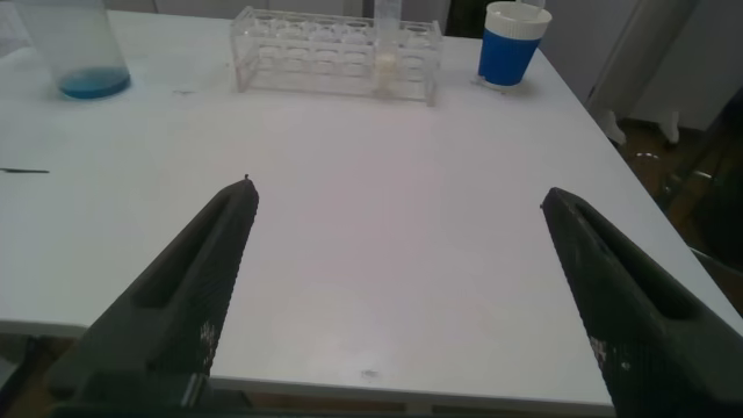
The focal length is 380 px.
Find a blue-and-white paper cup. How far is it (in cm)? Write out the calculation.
Location: (512, 36)
Endpoints: (483, 42), (535, 49)
Size in pixels = √((535 - 483)² + (49 - 42)²) = 52 px
Physical size ≈ 6.3 cm
Depth = focal length × physical size / size in pixels = 380 × 6.3 / 52 = 46.0 cm
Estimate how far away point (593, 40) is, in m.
1.382
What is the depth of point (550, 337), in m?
0.244
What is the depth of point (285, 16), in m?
0.461
